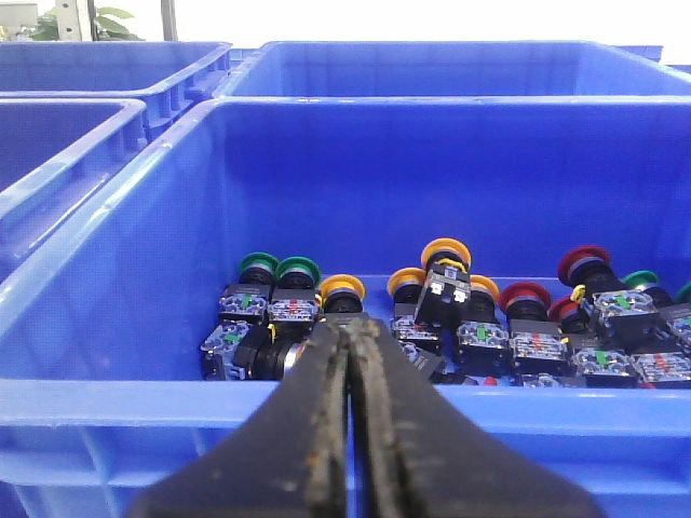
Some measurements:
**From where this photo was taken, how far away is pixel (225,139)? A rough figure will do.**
approximately 16 in

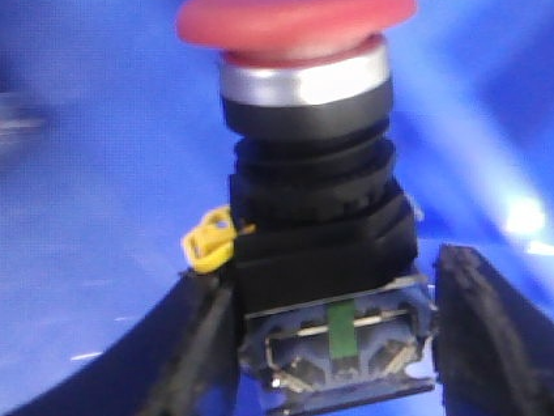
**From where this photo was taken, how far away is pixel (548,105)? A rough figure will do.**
approximately 15 in

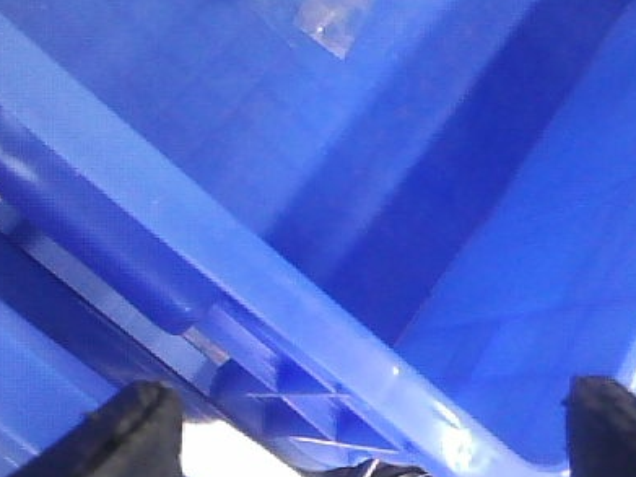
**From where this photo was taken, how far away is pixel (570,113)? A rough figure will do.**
approximately 16 in

